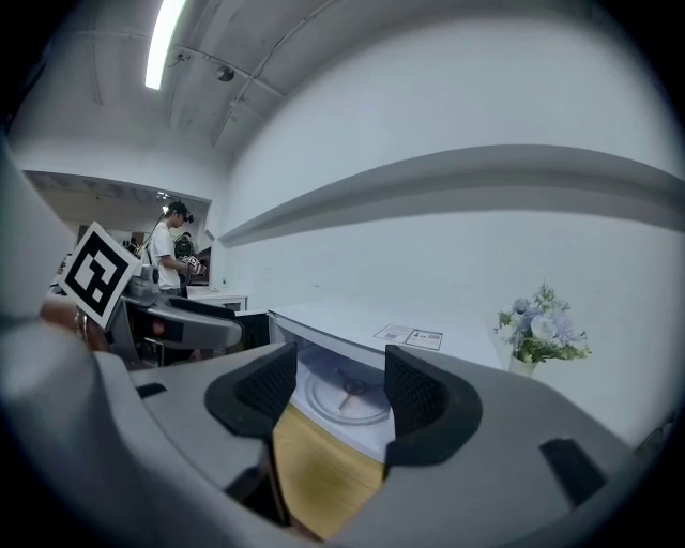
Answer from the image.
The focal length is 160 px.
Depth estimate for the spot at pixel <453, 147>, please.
15.1in

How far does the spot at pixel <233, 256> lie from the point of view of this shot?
76.0in

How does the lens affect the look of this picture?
The wide fisheye lens bends straight lines and leaves the corners dark.

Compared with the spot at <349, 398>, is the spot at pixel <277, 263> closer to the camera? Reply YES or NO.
NO

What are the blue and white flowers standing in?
A pale vase

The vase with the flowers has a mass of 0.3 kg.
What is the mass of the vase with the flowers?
The vase with the flowers has a mass of 0.3 kg.

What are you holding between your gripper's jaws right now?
Nothing

